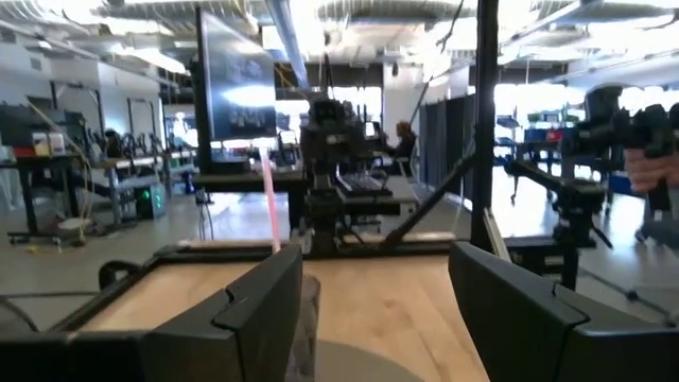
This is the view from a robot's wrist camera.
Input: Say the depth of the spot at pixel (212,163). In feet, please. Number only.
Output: 4.0
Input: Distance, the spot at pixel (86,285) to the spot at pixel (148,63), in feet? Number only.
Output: 12.1
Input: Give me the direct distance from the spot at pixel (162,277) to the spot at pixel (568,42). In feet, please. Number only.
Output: 19.4
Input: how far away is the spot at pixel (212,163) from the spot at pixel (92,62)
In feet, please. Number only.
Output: 16.6
